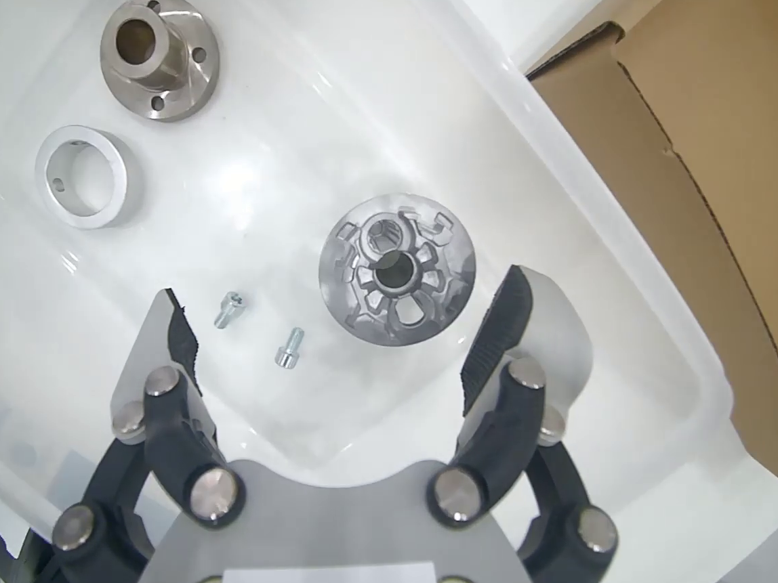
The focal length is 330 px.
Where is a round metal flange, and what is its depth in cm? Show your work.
Location: (158, 47)
Opposite edges: (100, 56), (219, 56)
Size in the image = 219 − 100 = 119 px
Real size ≈ 5.1 cm
Distance from the camera = focal length × real size ÷ size in the image = 330 × 5.1 ÷ 119 = 14.1 cm
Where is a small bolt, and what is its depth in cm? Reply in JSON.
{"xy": [287, 354], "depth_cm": 19.7}
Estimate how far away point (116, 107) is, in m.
0.168
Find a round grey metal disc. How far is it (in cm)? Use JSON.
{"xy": [411, 240], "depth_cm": 12.3}
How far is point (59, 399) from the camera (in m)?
0.206
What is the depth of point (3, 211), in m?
0.181
